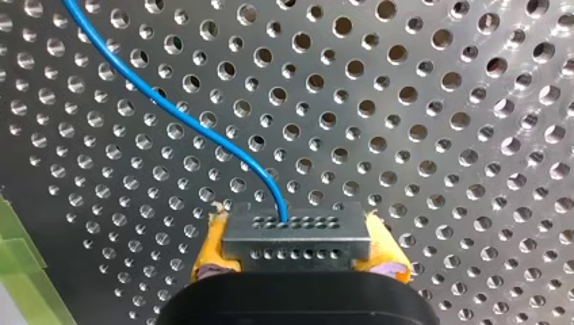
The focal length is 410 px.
What's the distance from my viewpoint to the spot at (374, 77)? roughly 19.6 centimetres
I'm trying to figure out if the spot at (238, 194) or the spot at (543, 87) is closer to the camera. Which? the spot at (543, 87)
How far into the scene is the spot at (314, 197), counting from the camera? roughly 23.0 centimetres
Tell me the distance from the viewpoint to the spot at (431, 44). roughly 18.6 centimetres
